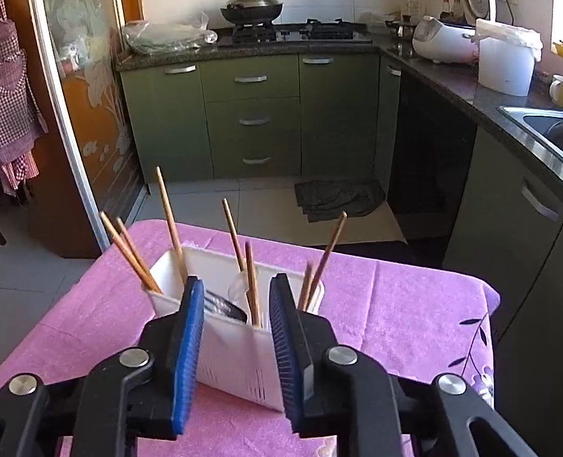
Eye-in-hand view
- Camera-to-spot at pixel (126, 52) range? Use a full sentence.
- The spot at pixel (126, 52) lies at roughly 1.61 meters from the camera.
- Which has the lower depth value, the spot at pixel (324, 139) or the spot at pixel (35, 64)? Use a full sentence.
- Of the spot at pixel (35, 64) and the spot at pixel (324, 139), the one nearer the lens is the spot at pixel (35, 64).
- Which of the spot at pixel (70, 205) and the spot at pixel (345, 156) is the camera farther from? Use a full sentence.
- Comparing how far the spot at pixel (70, 205) and the spot at pixel (345, 156) are from the camera, the farther is the spot at pixel (345, 156).
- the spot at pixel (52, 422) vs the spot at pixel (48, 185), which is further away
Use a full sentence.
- Ranking the spot at pixel (52, 422) and the spot at pixel (48, 185) by depth, the farther comes out as the spot at pixel (48, 185).
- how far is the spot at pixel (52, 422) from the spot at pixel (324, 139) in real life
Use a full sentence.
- The 3D distance between the spot at pixel (324, 139) and the spot at pixel (52, 422) comes to 1.90 meters.
